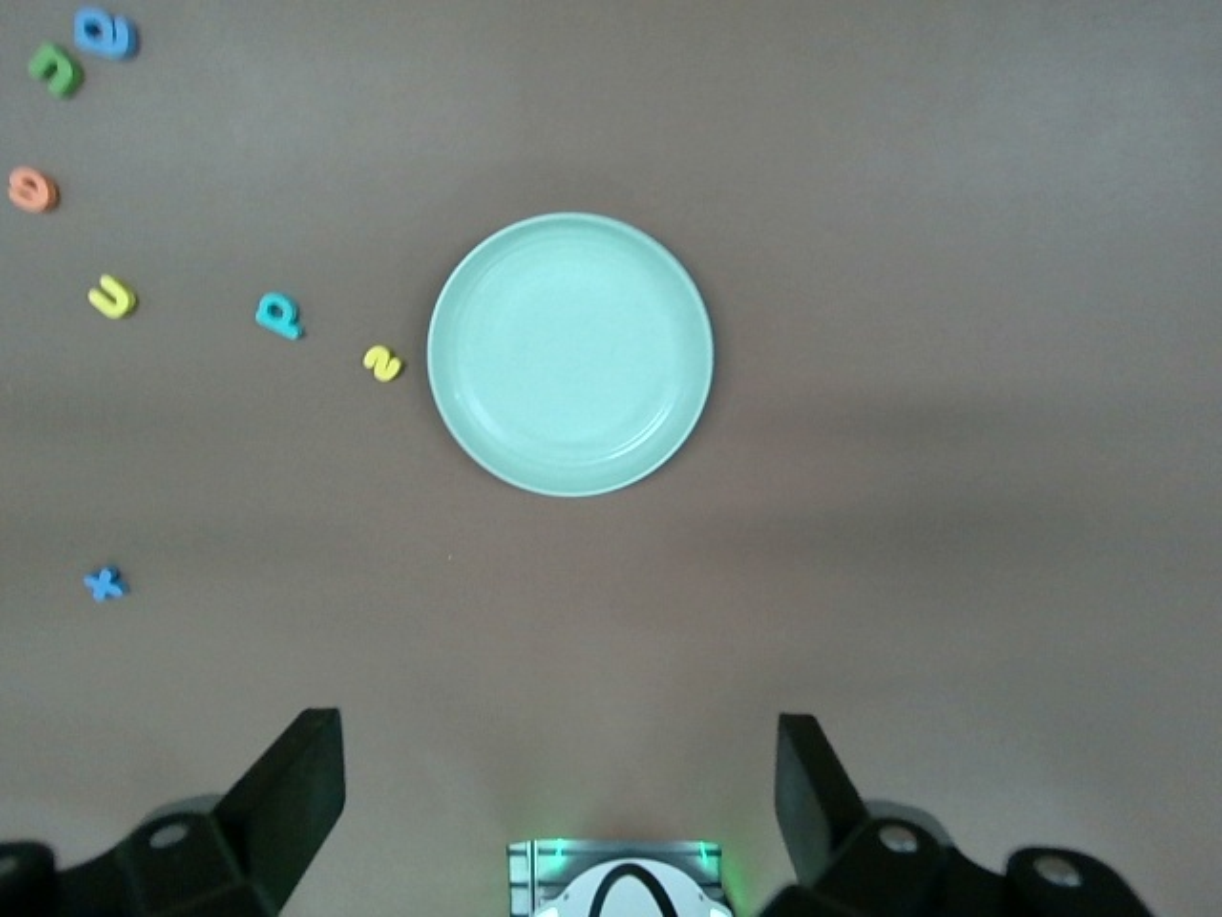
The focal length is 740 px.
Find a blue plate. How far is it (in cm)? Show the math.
Position in the image: (569, 335)
Endpoints: (428, 355), (713, 355)
Size in pixels = 713 − 428 = 285 px
Real size ≈ 19.8 cm
Distance from the camera = focal length × real size / size in pixels = 740 × 19.8 / 285 = 51.4 cm
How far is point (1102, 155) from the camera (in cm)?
49.9
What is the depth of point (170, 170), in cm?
49.9
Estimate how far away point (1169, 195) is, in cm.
50.7
